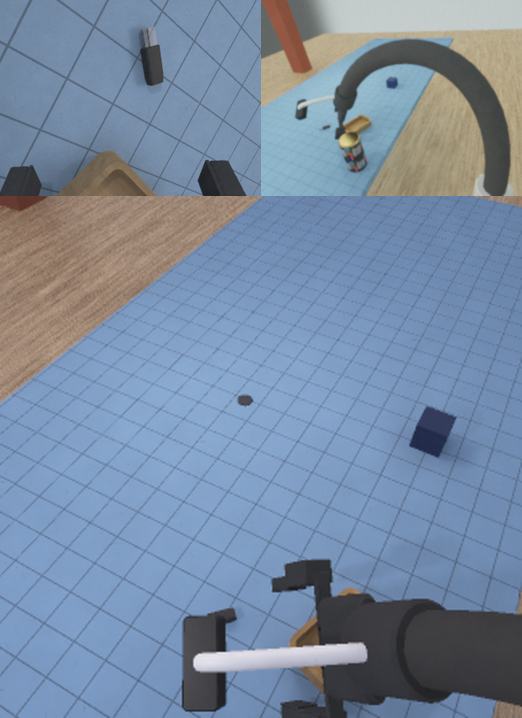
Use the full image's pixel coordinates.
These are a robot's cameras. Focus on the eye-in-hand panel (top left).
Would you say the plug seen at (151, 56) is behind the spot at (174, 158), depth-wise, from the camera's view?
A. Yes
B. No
B. No
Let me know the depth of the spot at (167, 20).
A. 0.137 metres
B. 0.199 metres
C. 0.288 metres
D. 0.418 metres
B. 0.199 metres
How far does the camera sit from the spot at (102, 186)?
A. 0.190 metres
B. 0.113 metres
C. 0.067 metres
A. 0.190 metres
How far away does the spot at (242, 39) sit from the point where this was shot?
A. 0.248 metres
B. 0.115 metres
A. 0.248 metres
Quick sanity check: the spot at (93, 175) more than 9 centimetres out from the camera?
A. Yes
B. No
A. Yes
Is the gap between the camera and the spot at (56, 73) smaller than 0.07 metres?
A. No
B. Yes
A. No
